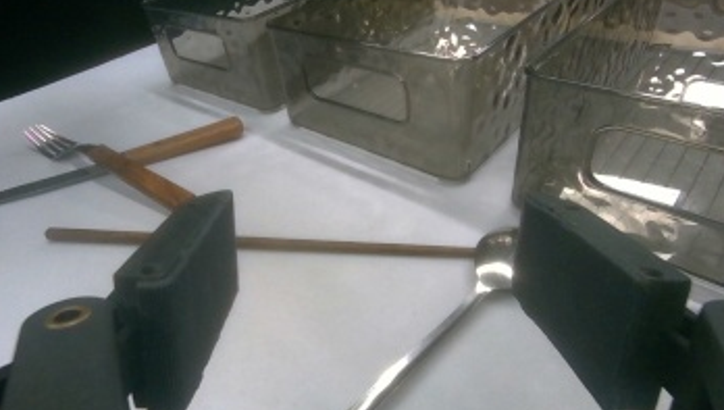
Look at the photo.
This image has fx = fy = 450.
(1) Which one's nearer, the point at (207, 88) or the point at (184, 348)? Return JSON.
Solution: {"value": "point at (184, 348)"}
(2) Give me the direct distance from the point at (207, 88) to the point at (525, 184). [cm] Roughly is fine. Return JSON.
Solution: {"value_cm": 29}
(3) From the camera's point of view, is the point at (80, 5) more than 80 cm away? Return JSON.
Solution: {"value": false}
